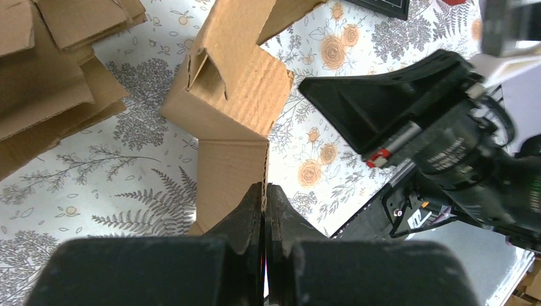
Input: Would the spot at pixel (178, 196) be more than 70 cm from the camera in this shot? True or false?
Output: false
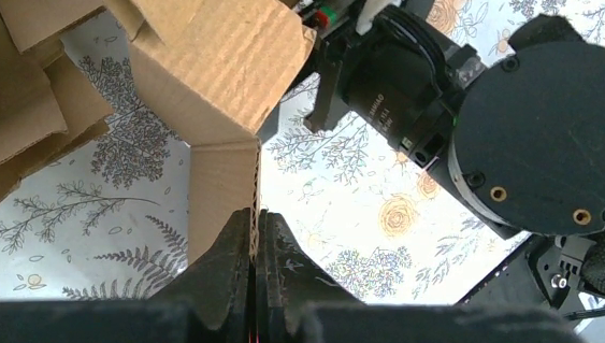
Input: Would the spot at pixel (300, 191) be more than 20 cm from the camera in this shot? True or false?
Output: true
